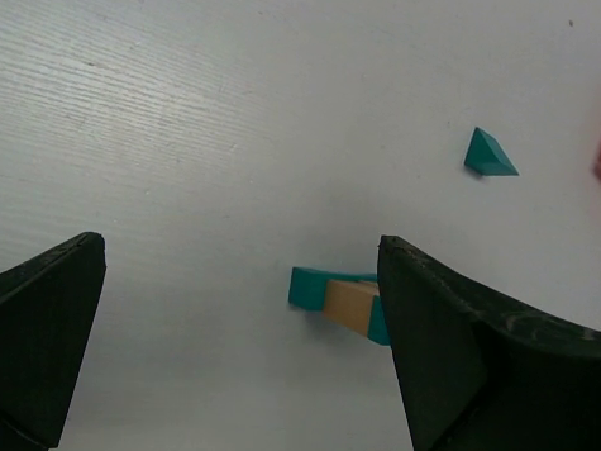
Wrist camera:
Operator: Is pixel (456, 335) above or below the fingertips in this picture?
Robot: Below.
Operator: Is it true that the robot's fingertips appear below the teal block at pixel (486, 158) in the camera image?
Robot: Yes.
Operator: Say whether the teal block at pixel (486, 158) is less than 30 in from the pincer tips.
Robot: Yes.
